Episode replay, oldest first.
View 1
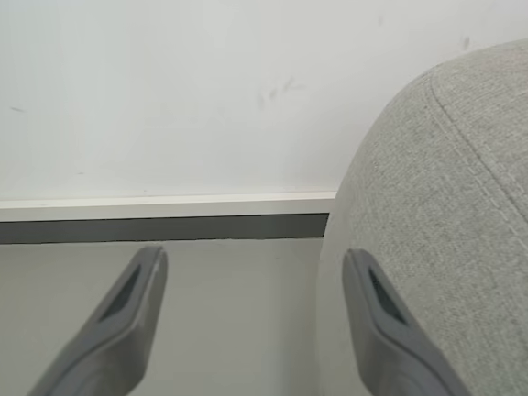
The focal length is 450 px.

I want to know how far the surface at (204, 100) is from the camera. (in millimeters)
502 mm
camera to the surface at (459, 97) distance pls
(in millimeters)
199 mm
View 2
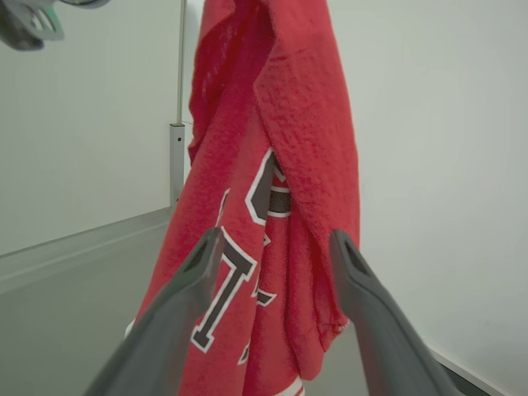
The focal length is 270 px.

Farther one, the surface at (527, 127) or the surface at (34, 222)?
the surface at (34, 222)
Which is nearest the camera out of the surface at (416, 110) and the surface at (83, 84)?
the surface at (416, 110)
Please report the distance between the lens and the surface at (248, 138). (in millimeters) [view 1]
530 mm
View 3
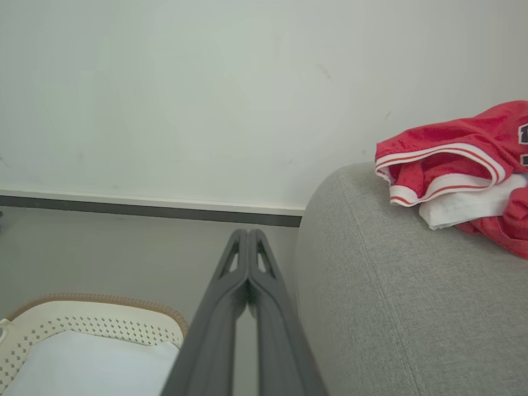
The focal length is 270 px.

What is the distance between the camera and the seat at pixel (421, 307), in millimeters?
225 mm
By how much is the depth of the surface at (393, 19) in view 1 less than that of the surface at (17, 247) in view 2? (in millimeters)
137 mm
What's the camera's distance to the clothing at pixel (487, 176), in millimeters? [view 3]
264 mm
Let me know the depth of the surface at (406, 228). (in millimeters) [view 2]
611 mm
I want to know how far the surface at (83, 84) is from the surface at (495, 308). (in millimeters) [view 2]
1060 mm
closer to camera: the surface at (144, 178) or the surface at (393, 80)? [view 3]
the surface at (393, 80)
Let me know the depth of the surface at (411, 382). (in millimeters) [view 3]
187 mm
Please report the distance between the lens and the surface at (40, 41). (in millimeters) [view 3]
584 mm
